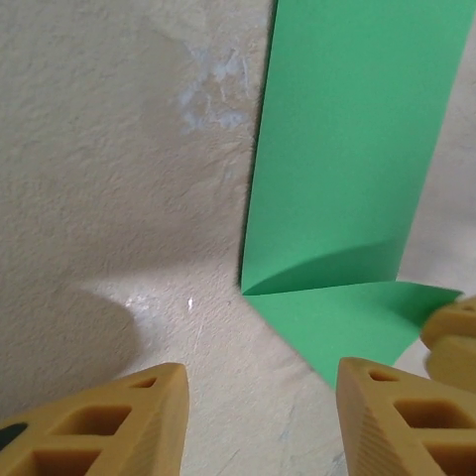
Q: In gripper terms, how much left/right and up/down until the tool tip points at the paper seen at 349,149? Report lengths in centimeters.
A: 3.0 centimetres right, then 4.1 centimetres up
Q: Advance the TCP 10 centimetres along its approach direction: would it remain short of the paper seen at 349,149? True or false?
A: false
